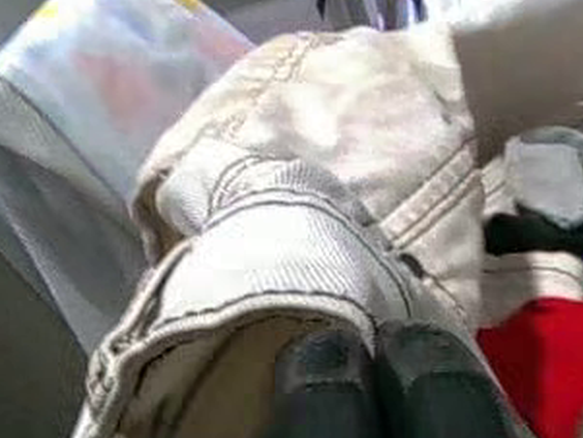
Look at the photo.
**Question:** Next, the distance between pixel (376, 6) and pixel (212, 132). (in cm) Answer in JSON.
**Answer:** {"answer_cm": 104.5}

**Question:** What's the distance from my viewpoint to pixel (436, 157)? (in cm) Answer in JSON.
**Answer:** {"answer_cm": 22.6}

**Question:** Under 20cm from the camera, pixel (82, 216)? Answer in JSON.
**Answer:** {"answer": false}

